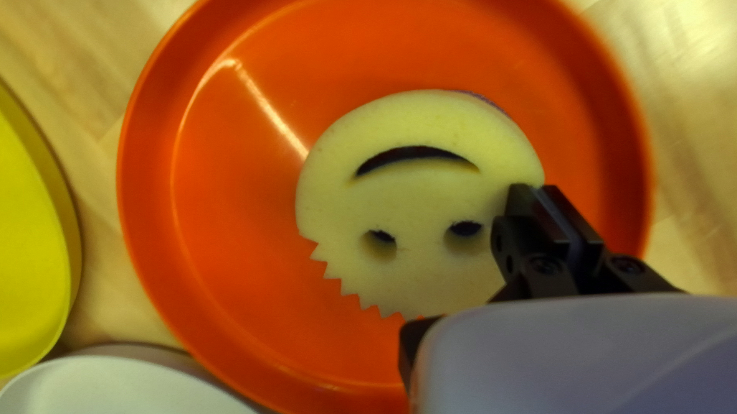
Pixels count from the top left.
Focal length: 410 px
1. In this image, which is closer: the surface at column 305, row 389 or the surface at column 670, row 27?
Between the surface at column 305, row 389 and the surface at column 670, row 27, the one more in the foreground is the surface at column 670, row 27.
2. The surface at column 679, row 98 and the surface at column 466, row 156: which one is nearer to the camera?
The nearer to the camera, of the surface at column 679, row 98 and the surface at column 466, row 156, is the surface at column 466, row 156.
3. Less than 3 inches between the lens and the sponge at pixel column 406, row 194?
No.
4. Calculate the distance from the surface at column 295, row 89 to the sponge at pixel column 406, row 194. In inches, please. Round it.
The distance from the surface at column 295, row 89 to the sponge at pixel column 406, row 194 is 3 inches.
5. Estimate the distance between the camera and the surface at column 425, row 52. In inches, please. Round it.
The estimated depth of the surface at column 425, row 52 from the camera is 7 inches.
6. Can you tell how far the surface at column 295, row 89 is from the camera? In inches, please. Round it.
The surface at column 295, row 89 has a depth from the camera of 7 inches.
